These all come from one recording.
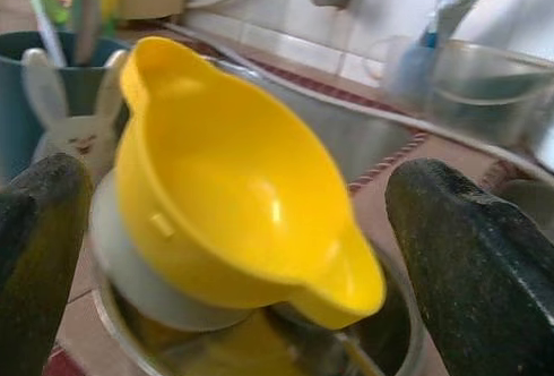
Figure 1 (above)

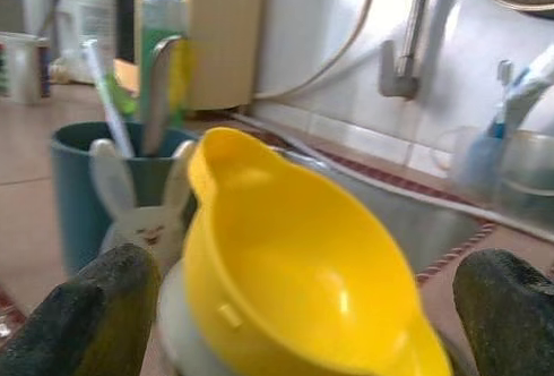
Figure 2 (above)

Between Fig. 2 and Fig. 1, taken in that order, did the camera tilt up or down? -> down
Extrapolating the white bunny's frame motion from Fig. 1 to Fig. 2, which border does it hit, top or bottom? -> bottom
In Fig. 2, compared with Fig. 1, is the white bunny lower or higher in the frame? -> lower
